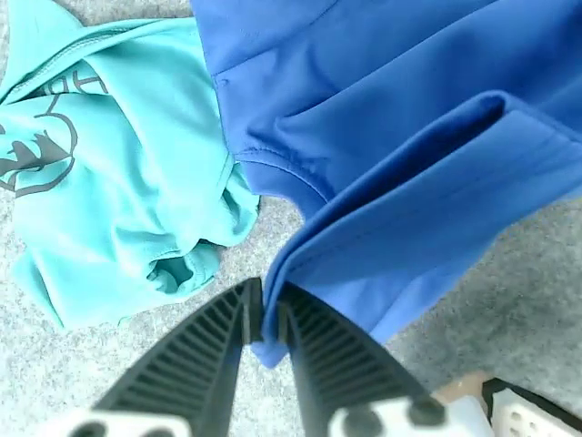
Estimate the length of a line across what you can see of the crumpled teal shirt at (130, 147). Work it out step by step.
Physical span ≈ 17.0 cm
Edges: (130, 20), (130, 316)
Span in the image = 316 - 20 = 296 px
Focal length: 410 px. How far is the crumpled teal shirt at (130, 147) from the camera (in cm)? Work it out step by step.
Depth = focal length × physical span / span in the image = 410 × 17.0 / 296 = 23.5 cm
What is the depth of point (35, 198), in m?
0.22
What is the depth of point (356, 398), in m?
0.08
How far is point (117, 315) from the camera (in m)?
0.25
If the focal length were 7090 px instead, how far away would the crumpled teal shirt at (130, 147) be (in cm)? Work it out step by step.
Depth = focal length × physical span / span in the image = 7090 × 17.0 / 296 = 407.2 cm
